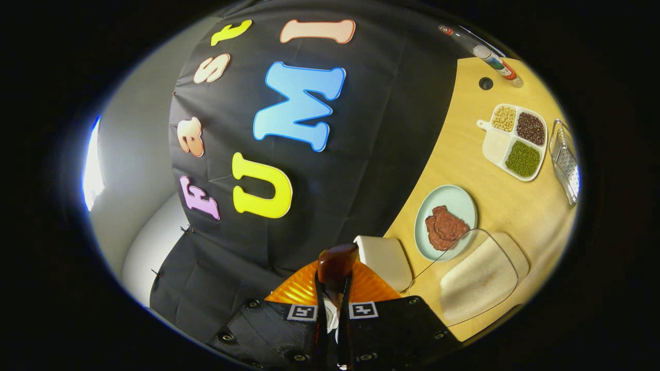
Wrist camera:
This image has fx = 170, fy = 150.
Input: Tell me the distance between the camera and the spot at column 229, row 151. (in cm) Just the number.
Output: 58.2
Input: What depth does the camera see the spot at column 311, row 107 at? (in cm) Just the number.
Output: 48.0
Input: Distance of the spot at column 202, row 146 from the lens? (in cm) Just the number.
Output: 58.5
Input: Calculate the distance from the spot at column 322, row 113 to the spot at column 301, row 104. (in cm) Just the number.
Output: 8.0
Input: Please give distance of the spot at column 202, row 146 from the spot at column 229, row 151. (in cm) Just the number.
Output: 19.0
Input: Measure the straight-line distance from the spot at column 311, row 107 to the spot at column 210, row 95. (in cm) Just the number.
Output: 50.5
